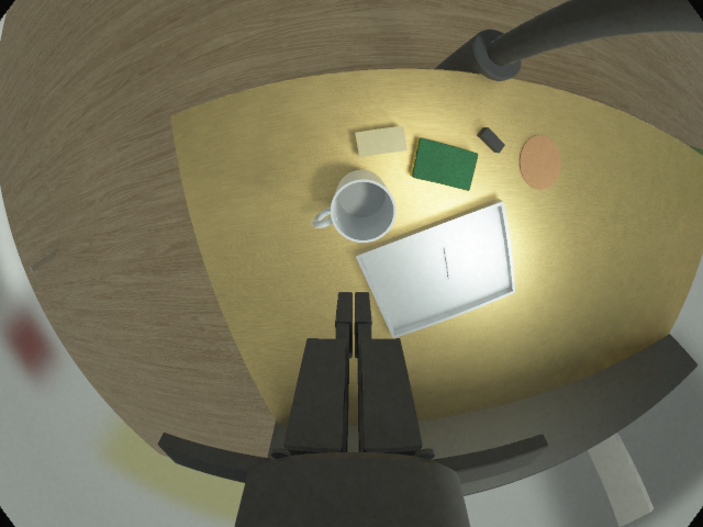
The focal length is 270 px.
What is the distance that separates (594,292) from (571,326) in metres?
0.114

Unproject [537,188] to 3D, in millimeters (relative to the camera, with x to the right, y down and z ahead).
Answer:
(335, -135, 384)

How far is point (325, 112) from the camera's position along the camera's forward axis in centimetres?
35.1

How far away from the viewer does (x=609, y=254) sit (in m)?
0.438

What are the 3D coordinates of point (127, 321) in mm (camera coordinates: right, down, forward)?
(-1918, 495, 1677)

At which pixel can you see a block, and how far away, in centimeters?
(381, 141), 34.1 centimeters

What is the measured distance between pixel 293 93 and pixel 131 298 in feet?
6.902

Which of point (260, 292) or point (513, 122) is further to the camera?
point (260, 292)

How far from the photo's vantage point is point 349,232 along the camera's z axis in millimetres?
346

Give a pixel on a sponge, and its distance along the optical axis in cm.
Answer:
(443, 164), 36.0 cm

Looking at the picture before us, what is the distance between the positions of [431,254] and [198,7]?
1.649 m

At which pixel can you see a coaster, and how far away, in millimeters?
(539, 161), 362 millimeters

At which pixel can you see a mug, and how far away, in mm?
[359, 208], 414 mm

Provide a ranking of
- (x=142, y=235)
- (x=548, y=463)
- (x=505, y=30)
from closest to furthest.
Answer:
(x=548, y=463), (x=505, y=30), (x=142, y=235)

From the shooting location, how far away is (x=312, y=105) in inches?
13.65

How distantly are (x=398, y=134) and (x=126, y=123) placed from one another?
167.4cm

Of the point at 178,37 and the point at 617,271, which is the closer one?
the point at 617,271

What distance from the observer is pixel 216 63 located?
922 mm

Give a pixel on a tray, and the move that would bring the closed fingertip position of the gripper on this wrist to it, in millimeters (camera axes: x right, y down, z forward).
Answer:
(422, 268), offset (124, -18, 310)

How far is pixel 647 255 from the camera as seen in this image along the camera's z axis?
43.3 centimetres

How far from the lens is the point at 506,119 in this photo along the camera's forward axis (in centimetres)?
34.0

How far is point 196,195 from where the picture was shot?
1.339 ft
